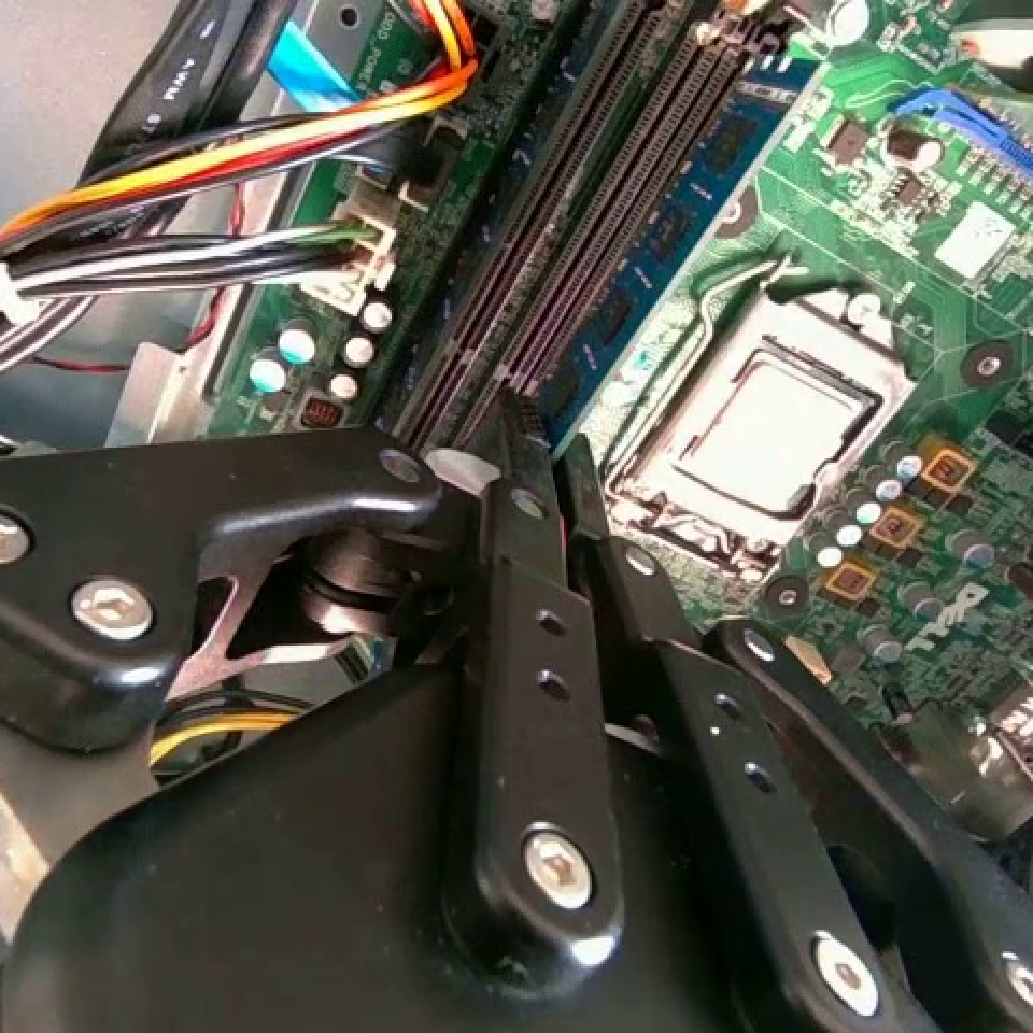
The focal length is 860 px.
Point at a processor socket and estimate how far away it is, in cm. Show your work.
Location: (793, 397)
Edge pixels: (670, 543), (860, 306)
Apparent size = √((860 − 670)² + (543 − 306)²) = 304 px
Physical size ≈ 7.0 cm
Distance = focal length × physical size / apparent size = 860 × 7.0 / 304 = 19.8 cm
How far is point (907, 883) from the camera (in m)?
0.091
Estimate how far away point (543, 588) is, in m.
0.103
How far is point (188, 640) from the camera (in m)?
0.075
